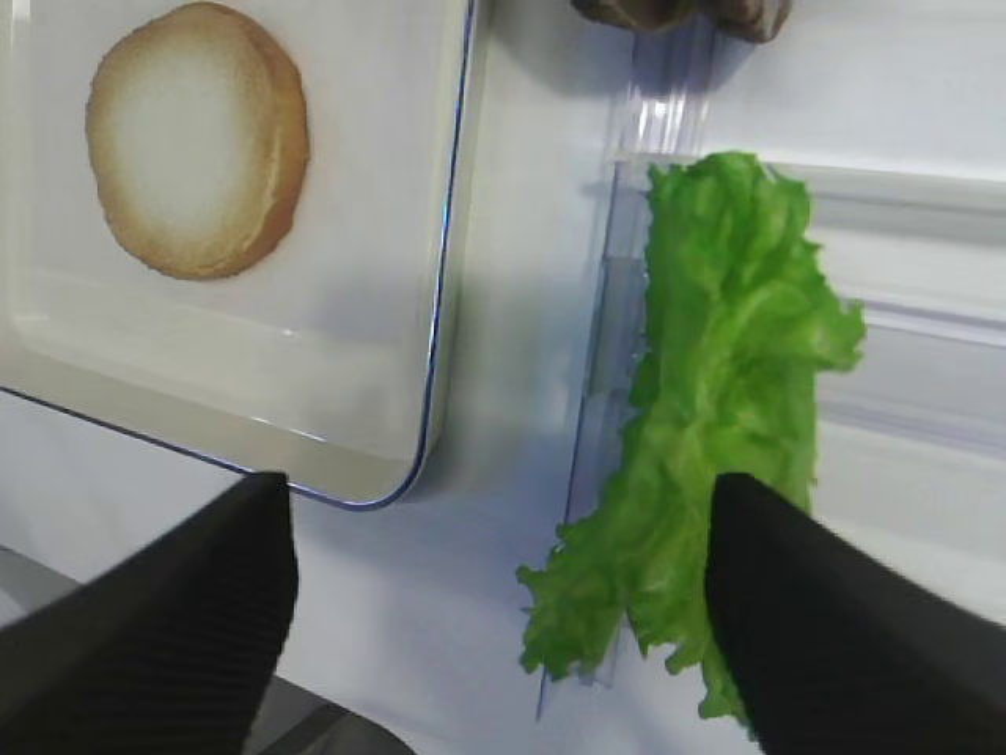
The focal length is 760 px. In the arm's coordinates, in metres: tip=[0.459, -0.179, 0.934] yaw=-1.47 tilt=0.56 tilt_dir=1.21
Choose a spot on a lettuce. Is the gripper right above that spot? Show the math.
Lettuce: at (730, 409)
Where the gripper would land: (699, 392)
Gap right in the picture ≈ 0.025 m
Gap up in the picture ≈ 0.012 m (measured in the arm's xy plane; from this camera angle, the point appears below the landing spot)
Picture right, in the arm's axes = (cos(yaw), sin(yaw)) = (cos(-1.47), sin(-1.47)) = (0.101, -0.995)
Picture up, in the arm's axes = (-sin(yaw), cos(yaw)) = (0.995, 0.101)
Move = gap right × picture right + gap up × picture up = 0.025 × (0.101, -0.995) + 0.012 × (0.995, 0.101) = (0.014, -0.024) m
Goal = tip + move = (0.459, -0.179) + (0.014, -0.024) = (0.473, -0.203) m
Distance to move = √(0.014² + (-0.024)²) = 0.028 m
Lined up (within 0.02 m)? 0.028 ≥ 0.02, so no
